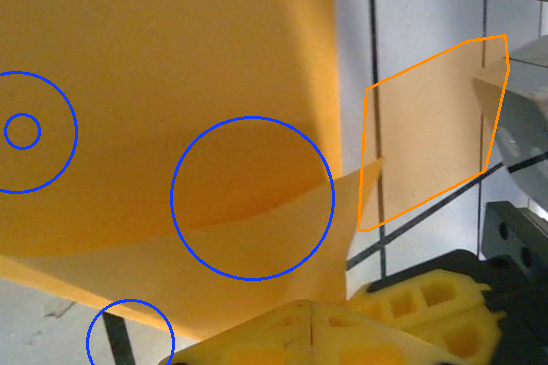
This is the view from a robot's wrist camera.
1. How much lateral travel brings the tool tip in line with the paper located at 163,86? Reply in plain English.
Taken left-right from the claw, the paper located at 163,86 is located 31 mm to the left.
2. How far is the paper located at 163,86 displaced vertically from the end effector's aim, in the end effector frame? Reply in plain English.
The gripper-frame vertical offset from the gripper line to the paper located at 163,86 comes out to 53 mm up.
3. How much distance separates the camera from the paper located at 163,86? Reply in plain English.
In this image, the depth of the paper located at 163,86 is roughly 84 mm.
